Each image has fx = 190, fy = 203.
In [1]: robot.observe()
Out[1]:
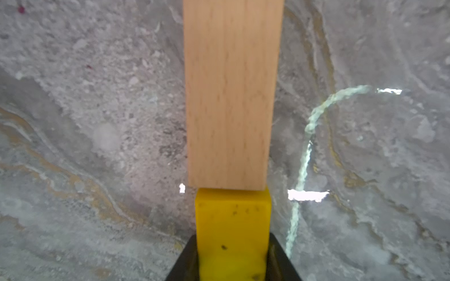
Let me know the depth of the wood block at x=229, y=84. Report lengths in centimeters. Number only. 6.0
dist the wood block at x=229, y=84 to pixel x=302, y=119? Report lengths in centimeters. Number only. 3.6
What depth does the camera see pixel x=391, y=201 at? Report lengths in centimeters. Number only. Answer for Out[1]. 8.7
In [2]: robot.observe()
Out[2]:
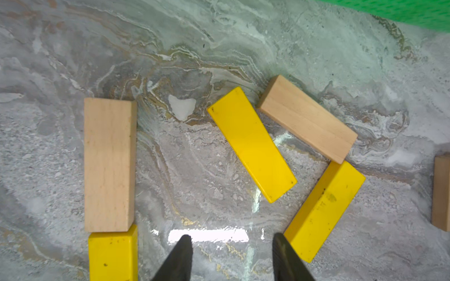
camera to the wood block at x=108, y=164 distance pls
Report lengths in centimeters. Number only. 13.7
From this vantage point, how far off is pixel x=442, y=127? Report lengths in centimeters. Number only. 19.4
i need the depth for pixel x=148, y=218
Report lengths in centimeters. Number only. 16.2
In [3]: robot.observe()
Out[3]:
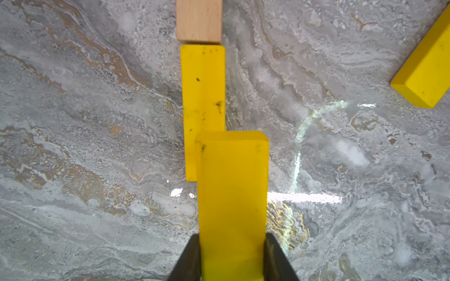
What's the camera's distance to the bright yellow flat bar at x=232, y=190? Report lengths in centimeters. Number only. 7.9
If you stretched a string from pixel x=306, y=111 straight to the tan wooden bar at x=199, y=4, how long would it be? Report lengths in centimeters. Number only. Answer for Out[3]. 10.3
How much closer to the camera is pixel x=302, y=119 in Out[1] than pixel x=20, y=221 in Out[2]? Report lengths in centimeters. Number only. 7.1
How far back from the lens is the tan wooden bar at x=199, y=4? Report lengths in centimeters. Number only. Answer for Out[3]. 11.9
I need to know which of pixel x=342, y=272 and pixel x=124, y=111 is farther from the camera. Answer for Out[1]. pixel x=342, y=272
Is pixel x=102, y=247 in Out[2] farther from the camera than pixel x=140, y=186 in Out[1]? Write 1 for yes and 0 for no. 1
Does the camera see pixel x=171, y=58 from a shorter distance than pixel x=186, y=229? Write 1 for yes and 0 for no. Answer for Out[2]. 1
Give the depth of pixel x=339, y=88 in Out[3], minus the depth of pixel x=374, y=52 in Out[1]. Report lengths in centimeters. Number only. 7.5
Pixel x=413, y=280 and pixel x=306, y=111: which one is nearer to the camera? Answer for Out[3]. pixel x=306, y=111
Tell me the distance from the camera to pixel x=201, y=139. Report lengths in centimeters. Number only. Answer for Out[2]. 15.9
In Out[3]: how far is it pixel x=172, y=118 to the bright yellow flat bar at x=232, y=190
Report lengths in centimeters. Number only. 9.2
